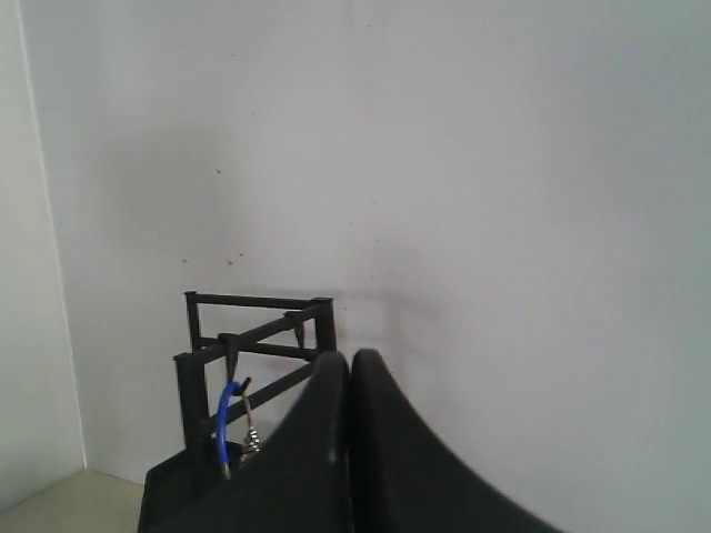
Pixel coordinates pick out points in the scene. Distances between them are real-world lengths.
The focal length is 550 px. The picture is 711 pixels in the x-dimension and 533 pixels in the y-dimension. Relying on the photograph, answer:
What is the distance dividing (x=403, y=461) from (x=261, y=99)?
728 millimetres

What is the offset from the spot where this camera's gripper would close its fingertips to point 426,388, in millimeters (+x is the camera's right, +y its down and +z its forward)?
(93, 152, 580)

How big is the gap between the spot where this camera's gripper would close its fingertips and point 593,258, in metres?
0.522

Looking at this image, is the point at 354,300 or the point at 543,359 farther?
the point at 354,300

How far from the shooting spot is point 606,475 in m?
0.608

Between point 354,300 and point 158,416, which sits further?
point 158,416

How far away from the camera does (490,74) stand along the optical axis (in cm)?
60.1

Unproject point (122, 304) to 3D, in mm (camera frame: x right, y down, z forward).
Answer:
(-407, 106, 970)

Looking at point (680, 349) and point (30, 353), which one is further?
point (30, 353)

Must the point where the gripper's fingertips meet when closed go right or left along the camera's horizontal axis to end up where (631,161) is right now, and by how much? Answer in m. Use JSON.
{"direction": "right", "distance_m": 0.275}

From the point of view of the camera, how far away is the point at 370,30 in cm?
66.0

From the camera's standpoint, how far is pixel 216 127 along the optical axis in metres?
0.800

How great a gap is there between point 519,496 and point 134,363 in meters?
0.673

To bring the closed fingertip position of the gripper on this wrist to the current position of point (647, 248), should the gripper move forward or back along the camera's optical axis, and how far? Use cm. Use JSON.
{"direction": "forward", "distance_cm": 43.1}

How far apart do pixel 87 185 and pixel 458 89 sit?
2.229 feet

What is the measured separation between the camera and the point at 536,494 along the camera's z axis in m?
0.651

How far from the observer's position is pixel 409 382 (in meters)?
0.711

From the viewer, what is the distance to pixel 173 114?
83.6cm

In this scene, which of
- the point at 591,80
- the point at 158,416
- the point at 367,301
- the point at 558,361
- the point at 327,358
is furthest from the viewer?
the point at 158,416

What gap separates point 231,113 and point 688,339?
24.55 inches

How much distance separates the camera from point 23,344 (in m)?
0.987

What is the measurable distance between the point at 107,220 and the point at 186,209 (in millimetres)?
190

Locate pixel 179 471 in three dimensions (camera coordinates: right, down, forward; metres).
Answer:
(-0.221, 0.287, 0.699)

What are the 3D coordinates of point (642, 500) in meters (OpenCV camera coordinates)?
(0.310, 0.274, 0.593)

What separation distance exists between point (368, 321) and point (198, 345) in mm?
229

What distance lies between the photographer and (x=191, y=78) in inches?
31.79

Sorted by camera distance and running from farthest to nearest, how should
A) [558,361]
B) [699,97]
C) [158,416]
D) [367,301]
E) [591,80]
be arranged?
1. [158,416]
2. [367,301]
3. [558,361]
4. [591,80]
5. [699,97]
